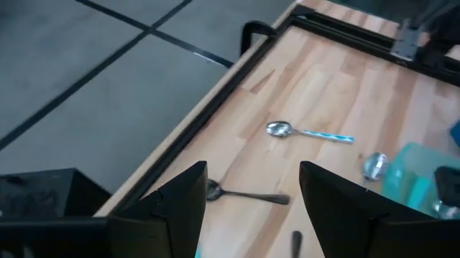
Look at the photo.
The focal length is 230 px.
Q1. To aim the TCP right at the handle seen at (x=280, y=199), is that up or down in the image?
A1. down

Q2. For alignment with the dark shiny spoon seen at (x=214, y=190), is a left correction of the hand required? (yes/no)
A2. yes

Q3. left shift needed to align gripper with the handle seen at (x=280, y=199)? (yes/no)
A3. no

Q4. According to the camera on the gripper, do we move up or down to point at the dark shiny spoon seen at (x=214, y=190)?
A4. down

